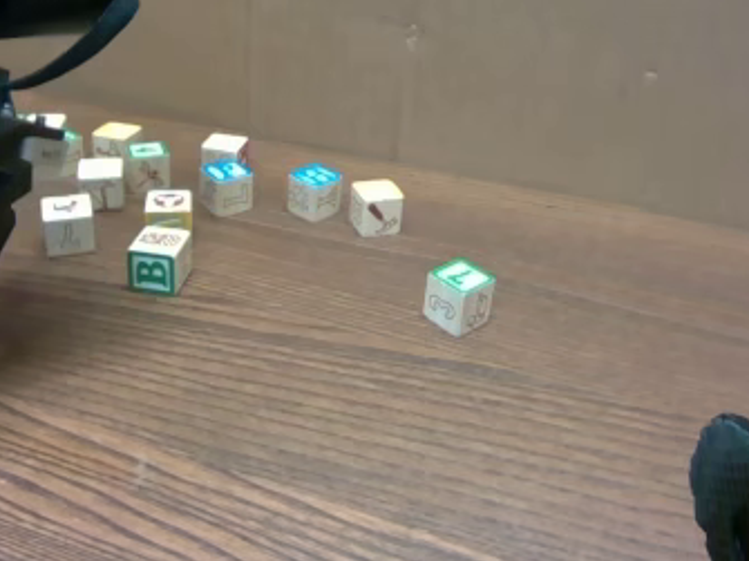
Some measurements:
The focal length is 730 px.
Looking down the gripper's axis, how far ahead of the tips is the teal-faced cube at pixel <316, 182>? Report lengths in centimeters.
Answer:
41.3 cm
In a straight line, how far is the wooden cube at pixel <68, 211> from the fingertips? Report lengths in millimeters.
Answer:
418 mm
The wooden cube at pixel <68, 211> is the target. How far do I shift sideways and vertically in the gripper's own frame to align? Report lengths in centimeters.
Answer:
left: 18.4 cm, down: 14.1 cm
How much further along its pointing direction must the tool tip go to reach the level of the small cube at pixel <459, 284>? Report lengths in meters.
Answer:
0.285 m
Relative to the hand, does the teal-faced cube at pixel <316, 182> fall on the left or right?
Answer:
left
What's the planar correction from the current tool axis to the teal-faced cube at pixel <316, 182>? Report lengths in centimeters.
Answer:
left: 2.5 cm, down: 15.0 cm
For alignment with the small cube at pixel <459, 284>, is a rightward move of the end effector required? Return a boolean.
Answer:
true
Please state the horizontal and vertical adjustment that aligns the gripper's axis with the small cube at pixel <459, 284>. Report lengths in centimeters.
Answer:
right: 6.3 cm, down: 15.6 cm
